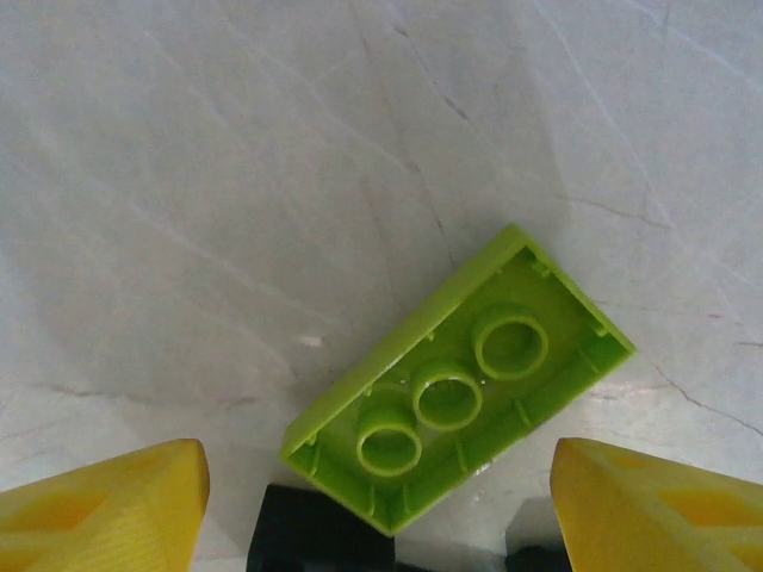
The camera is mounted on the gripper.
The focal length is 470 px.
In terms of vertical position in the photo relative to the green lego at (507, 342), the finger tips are further down.
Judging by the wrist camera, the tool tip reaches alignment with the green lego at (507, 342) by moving up.
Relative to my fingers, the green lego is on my right.
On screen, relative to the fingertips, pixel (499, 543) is lower.
